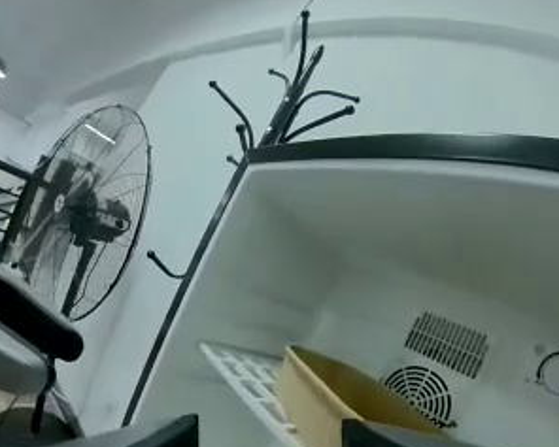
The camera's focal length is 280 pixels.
From the camera's point of view, how much farther is the spot at pixel (184, 87) than the spot at pixel (197, 304) (cm)? No need to be exact.
122 cm

Need the farther of the spot at pixel (95, 102) and the spot at pixel (397, 29) from the camera.
the spot at pixel (95, 102)

Tell me the distance from the camera to the spot at pixel (444, 153). (Unit: cm) No need to be exact.
15 cm

Compared with the spot at pixel (152, 72), is the spot at pixel (191, 293) closer to the camera? (Y/N)
Y

How much distance lies between the spot at pixel (397, 29) and the spot at pixel (197, 304), point to point (cm)? No need to be exact.
111 cm

How far is the spot at pixel (152, 72) to the spot at pixel (95, 102) (cm)? No need to be exact.
93 cm

